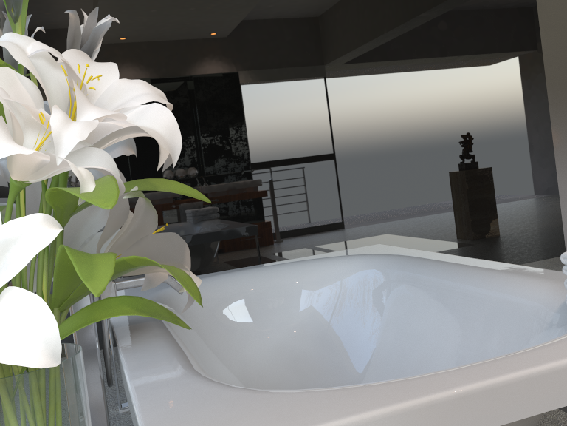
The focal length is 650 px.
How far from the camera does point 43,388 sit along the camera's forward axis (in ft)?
2.39

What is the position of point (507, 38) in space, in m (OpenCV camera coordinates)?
(1.68, -1.31, 4.81)

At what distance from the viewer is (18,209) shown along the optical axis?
78 centimetres

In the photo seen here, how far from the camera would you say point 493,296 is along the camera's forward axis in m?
2.05

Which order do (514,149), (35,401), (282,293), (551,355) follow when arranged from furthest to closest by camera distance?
(514,149) → (282,293) → (551,355) → (35,401)

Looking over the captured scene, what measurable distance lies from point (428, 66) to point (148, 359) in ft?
11.7

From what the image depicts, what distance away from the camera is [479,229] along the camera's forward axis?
15.6 feet

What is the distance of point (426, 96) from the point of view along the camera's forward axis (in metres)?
4.61

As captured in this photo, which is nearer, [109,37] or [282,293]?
[282,293]

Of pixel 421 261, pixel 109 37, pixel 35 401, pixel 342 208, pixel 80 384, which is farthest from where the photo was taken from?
pixel 342 208

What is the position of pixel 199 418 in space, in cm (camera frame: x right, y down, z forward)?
(-15, 36, 118)

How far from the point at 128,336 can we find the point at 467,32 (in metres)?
3.71

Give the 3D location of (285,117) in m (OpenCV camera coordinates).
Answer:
(0.01, -0.63, 4.31)

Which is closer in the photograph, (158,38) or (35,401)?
(35,401)

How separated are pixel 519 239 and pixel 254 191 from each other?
6.84 ft

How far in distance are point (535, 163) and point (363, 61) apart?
1.58 metres

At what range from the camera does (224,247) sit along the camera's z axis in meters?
4.20

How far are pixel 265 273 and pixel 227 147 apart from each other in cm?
148

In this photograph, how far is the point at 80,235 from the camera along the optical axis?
88 cm

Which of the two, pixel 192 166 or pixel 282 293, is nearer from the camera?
pixel 282 293

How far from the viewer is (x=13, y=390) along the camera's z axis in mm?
714

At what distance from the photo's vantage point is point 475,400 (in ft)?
3.79

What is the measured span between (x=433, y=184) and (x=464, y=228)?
0.41 metres
